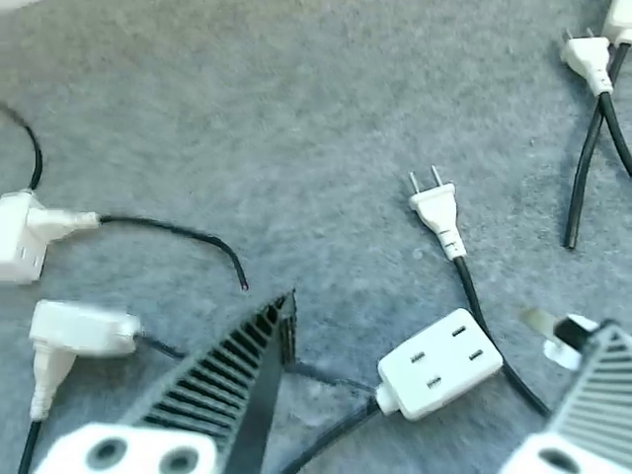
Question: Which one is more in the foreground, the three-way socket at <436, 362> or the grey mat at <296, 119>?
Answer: The three-way socket

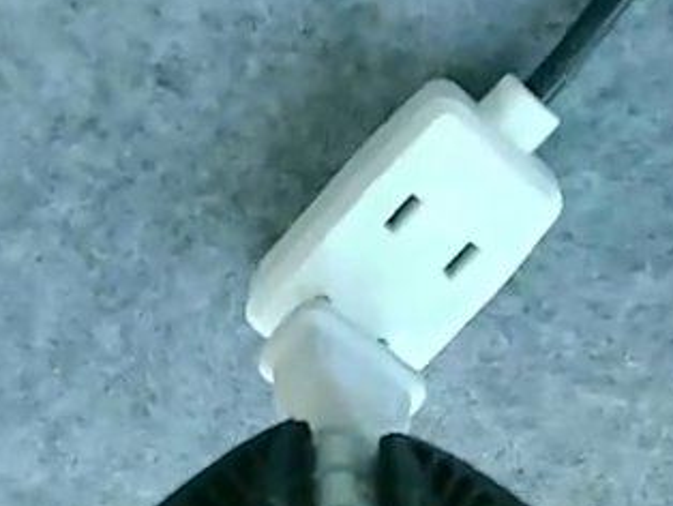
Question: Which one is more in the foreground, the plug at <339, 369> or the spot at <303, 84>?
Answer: The plug at <339, 369>

